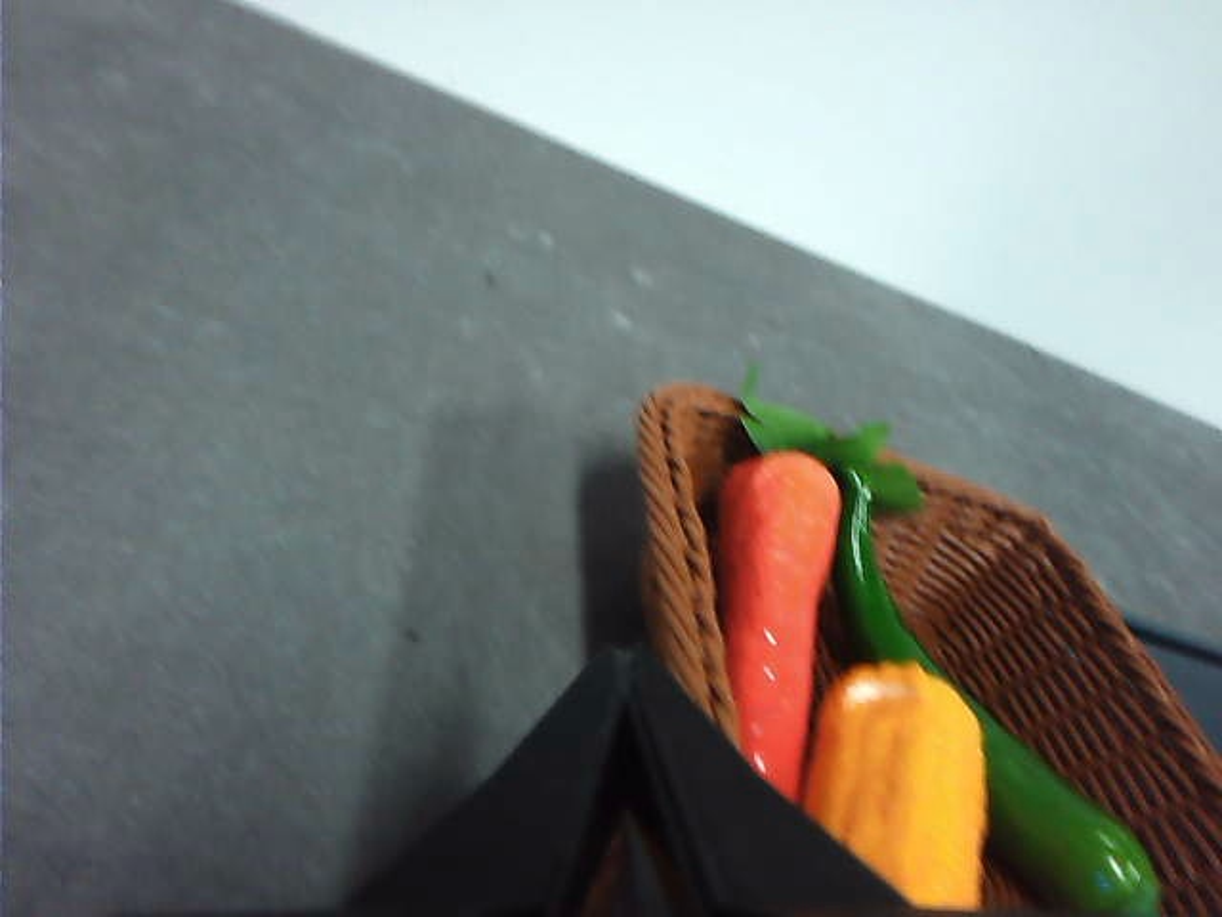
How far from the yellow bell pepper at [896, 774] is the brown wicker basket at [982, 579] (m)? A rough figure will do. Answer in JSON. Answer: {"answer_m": 0.17}
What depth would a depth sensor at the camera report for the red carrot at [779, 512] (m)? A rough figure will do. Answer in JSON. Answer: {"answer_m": 0.28}
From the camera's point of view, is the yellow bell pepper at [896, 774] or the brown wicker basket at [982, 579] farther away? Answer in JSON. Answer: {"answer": "brown wicker basket"}
